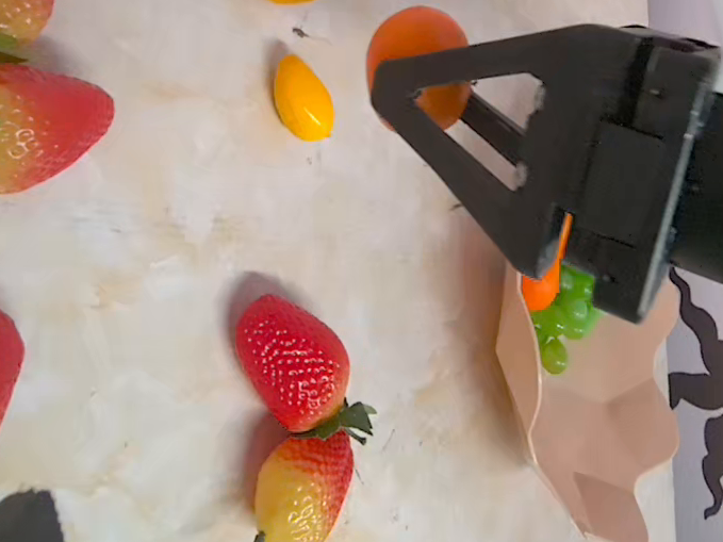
What is the distance between the camera and the point at (152, 394)?
A. 27.5 centimeters B. 14.5 centimeters C. 52.1 centimeters D. 98.8 centimeters
=> A.
If I'm looking through this camera, how far away is the point at (458, 526)?
A. 43.9 centimeters B. 73.6 centimeters
=> A.
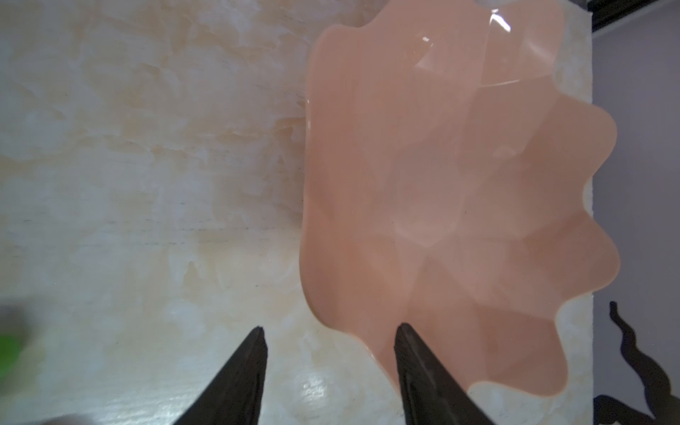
What is the distance between the camera and the point at (494, 87)?
A. 12.2 centimeters B. 20.0 centimeters
=> B.
If I'm looking through this camera, how far away is the point at (459, 57)?
A. 12.3 centimeters B. 18.6 centimeters
=> B.
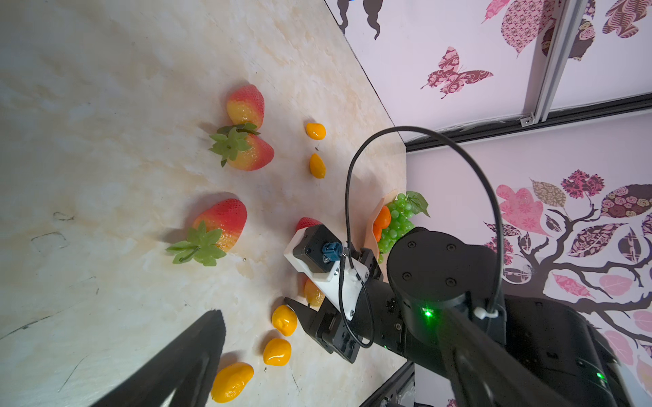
What is the distance between the camera and the point at (188, 147)?
A. 13.9 centimeters B. 20.8 centimeters
=> B.
If I'm looking through this camera, how far away is the point at (64, 287)?
A. 10.0 centimeters B. 14.0 centimeters
=> B.
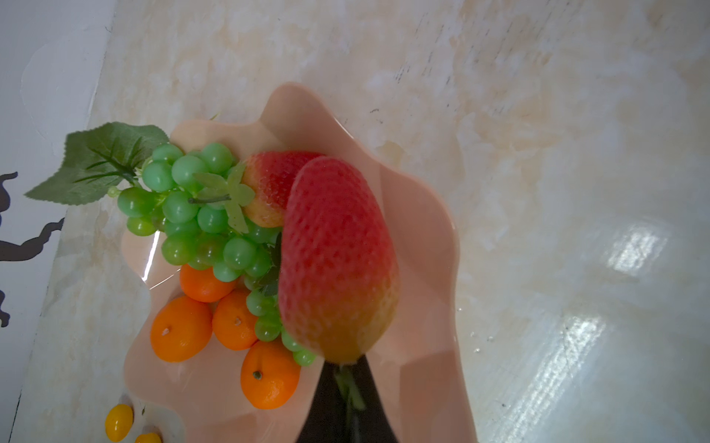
What is the distance between the camera and the point at (158, 33)?
A. 30.6 centimeters B. 17.6 centimeters C. 53.2 centimeters D. 92.5 centimeters
=> A.
If I'm looking through this camera, how far away is the point at (399, 116)?
A. 86.8 centimeters B. 30.7 centimeters C. 18.2 centimeters D. 51.6 centimeters
=> C.
